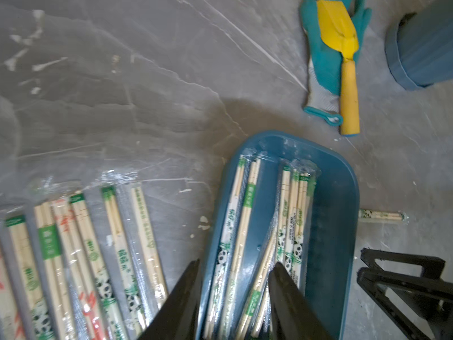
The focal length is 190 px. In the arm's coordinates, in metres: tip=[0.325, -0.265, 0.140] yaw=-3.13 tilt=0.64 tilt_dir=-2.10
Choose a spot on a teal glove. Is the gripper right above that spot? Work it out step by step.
Teal glove: at (326, 57)
Going straight down, the gripper lands at: (191, 221)
Gap right in the picture ≈ 0.184 m
Gap up in the picture ≈ 0.208 m
Picture right, in the arm's axes = (cos(yaw), sin(yaw)) = (cos(-3.13), sin(-3.13)) = (-1.000, -0.012)
Picture up, in the arm's axes = (-sin(yaw), cos(yaw)) = (0.012, -1.000)
Move = gap right × picture right + gap up × picture up = 0.184 × (-1.000, -0.012) + 0.208 × (0.012, -1.000) = (-0.182, -0.210) m
Goal = tip + move = (0.325, -0.265) + (-0.182, -0.210) = (0.143, -0.475) m
Distance to move = √((-0.182)² + (-0.210)²) = 0.278 m
Lined up (within 0.02 m)? 0.278 ≥ 0.02, so no
